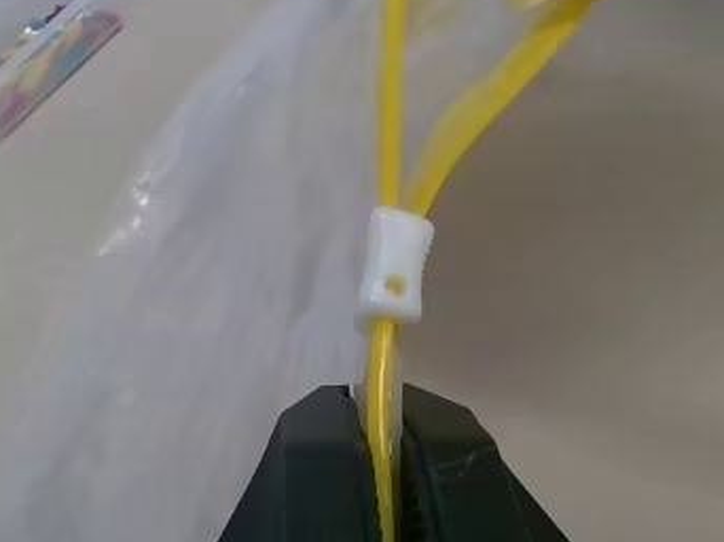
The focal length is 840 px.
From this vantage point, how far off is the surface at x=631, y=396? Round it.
6 inches
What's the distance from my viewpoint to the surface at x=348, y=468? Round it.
3 inches
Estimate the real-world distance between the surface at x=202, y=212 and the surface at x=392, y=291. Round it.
6 inches
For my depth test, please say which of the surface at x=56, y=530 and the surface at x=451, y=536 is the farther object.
the surface at x=56, y=530
